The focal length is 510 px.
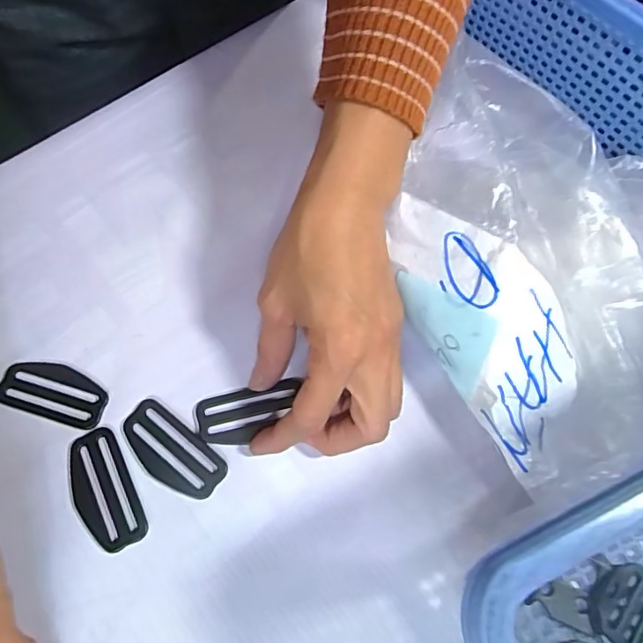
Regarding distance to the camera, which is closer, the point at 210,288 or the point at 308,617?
the point at 308,617

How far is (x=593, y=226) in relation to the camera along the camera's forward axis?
267 millimetres

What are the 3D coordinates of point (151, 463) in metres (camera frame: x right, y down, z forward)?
(-0.088, 0.074, 0.261)

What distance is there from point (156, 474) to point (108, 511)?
0.092 ft

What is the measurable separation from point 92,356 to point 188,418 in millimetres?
66

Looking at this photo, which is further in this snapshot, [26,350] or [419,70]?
[26,350]

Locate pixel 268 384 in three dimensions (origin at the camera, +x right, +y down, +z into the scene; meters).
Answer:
(-0.029, 0.033, 0.270)

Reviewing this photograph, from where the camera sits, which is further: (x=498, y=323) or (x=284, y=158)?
(x=284, y=158)

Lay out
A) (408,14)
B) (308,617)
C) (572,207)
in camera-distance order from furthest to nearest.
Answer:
1. (572,207)
2. (308,617)
3. (408,14)

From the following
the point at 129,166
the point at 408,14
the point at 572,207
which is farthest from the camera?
the point at 129,166

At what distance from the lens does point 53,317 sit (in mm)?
286

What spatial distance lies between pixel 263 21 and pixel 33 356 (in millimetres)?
297

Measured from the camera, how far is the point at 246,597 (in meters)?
0.24

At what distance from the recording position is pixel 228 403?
27.4cm

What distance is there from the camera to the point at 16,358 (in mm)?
276

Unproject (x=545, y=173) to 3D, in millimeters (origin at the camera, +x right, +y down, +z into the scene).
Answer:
(121, -81, 282)

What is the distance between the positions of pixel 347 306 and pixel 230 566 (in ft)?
0.46

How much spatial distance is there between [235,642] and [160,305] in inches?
6.89

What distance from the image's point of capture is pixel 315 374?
0.23 meters

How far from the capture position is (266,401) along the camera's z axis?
27.8cm

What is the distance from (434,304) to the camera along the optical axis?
0.27m

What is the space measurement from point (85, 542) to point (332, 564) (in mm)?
121

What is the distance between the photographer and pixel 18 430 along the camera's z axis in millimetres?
262
